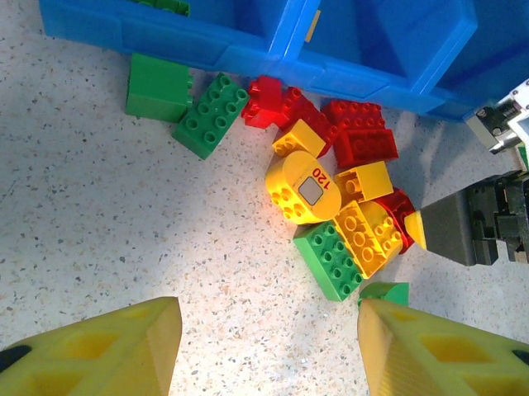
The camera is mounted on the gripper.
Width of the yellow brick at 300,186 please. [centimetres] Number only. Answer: 5.9
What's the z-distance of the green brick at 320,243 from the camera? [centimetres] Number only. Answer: 26.0
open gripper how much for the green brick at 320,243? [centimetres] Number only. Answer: 3.6
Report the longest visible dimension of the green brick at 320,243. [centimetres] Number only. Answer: 6.4
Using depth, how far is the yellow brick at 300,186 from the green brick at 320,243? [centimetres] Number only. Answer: 5.0
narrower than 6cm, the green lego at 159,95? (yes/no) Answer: yes
